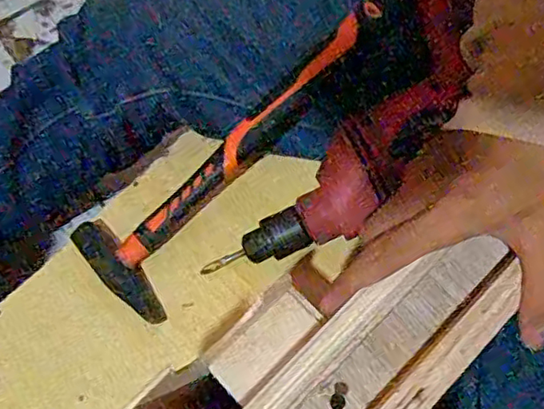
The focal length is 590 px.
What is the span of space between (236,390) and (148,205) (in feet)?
0.618

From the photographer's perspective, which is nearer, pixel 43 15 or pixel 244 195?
pixel 244 195

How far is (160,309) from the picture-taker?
434 mm

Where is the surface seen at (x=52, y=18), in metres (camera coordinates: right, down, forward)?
(-0.263, -0.222, 0.712)

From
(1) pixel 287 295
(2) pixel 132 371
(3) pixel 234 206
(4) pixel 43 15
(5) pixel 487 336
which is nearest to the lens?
(5) pixel 487 336

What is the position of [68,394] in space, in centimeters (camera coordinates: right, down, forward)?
(-14.3, 13.4, 41.6)

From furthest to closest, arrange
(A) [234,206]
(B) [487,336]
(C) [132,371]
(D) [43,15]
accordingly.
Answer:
(D) [43,15] → (A) [234,206] → (C) [132,371] → (B) [487,336]

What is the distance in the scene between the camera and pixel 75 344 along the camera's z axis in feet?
1.394

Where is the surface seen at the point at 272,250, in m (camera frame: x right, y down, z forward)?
(0.001, 0.034, 0.433)

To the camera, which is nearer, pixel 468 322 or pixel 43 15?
pixel 468 322

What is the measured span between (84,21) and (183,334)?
255 millimetres

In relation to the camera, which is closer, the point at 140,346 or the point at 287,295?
the point at 287,295

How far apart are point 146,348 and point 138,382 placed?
0.93 inches

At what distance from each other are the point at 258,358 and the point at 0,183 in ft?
0.959

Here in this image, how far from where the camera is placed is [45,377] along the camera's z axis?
42.0cm

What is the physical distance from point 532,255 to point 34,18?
0.640 m

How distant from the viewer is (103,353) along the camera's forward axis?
422mm

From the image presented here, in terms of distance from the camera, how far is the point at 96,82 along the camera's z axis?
0.487 m

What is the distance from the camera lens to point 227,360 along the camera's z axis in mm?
336

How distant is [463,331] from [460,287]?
0.038m

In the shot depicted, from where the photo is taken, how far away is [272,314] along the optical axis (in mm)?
350

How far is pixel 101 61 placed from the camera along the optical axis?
1.580 ft

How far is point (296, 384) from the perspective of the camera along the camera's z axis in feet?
0.943
